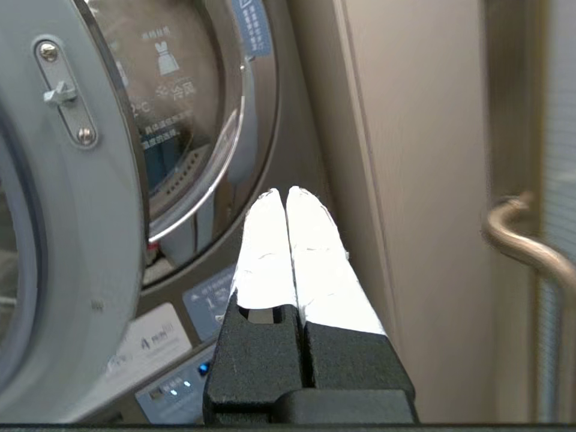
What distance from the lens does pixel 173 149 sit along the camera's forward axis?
49.4 cm

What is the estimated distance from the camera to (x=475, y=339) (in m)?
1.036

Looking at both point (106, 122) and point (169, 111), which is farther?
point (169, 111)

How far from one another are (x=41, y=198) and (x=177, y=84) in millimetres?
287

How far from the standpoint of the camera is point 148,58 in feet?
1.463

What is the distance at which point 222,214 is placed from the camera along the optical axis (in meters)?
0.546

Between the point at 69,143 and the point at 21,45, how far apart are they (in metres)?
0.055

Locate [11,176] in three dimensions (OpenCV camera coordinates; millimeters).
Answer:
(-162, -23, 215)

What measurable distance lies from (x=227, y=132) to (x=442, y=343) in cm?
74.0

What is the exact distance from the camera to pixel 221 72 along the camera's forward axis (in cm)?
50.4

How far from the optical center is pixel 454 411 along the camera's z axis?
1071 mm

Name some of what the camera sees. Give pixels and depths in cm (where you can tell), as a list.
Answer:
- metal handle [532,252]
- beige wall [406,180]: 69.7 cm

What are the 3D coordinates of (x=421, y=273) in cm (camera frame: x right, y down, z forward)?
(26.9, 11.7, 83.1)

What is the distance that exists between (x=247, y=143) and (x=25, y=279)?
351 millimetres

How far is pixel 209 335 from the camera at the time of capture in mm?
576

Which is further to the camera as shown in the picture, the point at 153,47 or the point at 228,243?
the point at 228,243

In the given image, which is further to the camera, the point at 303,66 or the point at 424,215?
the point at 424,215

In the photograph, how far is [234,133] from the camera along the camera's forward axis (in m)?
0.532
